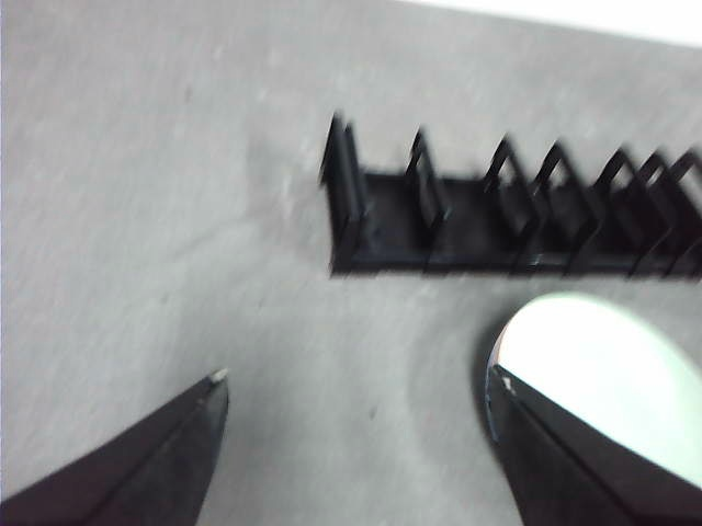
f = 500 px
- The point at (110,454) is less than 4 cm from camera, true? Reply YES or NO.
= NO
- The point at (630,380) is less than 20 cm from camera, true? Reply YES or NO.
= NO
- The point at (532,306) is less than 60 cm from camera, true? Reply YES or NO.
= YES
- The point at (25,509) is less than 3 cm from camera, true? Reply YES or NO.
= NO
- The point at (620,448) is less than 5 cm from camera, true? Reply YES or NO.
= NO
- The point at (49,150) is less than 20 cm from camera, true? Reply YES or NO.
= NO
